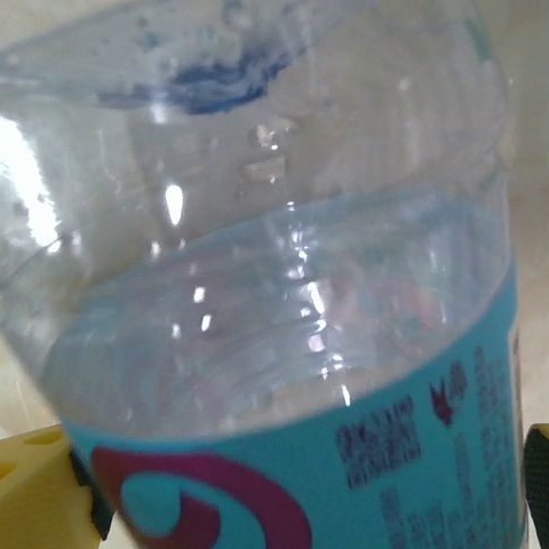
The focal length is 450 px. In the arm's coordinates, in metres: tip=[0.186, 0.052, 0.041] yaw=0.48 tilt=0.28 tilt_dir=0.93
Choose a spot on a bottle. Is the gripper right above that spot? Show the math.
Bottle: pixel (233, 205)
Where the gripper would land: (293, 365)
Offset right in the image: about -0.014 m
Offset up in the image: about 0.045 m
Image right, in the arm's axes = (cos(yaw), sin(yaw)) = (cos(0.48), sin(0.48)) = (0.887, 0.462)
Image up, in the arm's axes = (-sin(yaw), cos(yaw)) = (-0.462, 0.887)
Move = offset right * image right + offset up * image up = -0.014 * (0.887, 0.462) + 0.045 * (-0.462, 0.887) = (-0.033, 0.033) m
Goal = tip + move = (0.186, 0.052) + (-0.033, 0.033) = (0.153, 0.085) m
Distance to move = sqrt((-0.033)^2 + 0.033^2) = 0.047 m
Lined up (within 0.02 m)? 0.047 >= 0.02, so no
